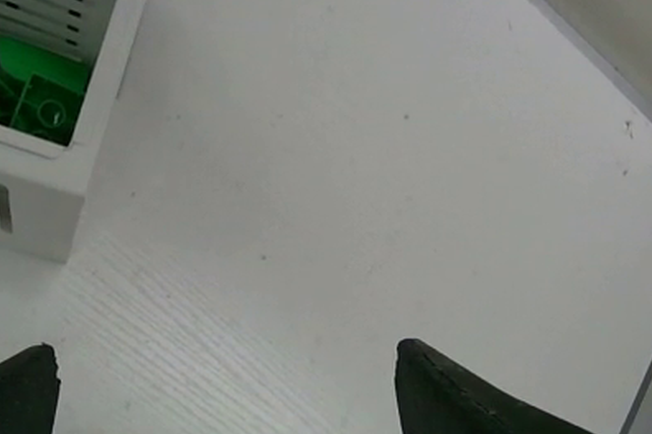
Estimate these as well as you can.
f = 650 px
Question: right of the claw: the white container at pixel (73, 211)? Yes or no?
Answer: No

Question: Forward distance along the tool axis, fingertips to the white container at pixel (73, 211)?
Answer: 10.7 centimeters

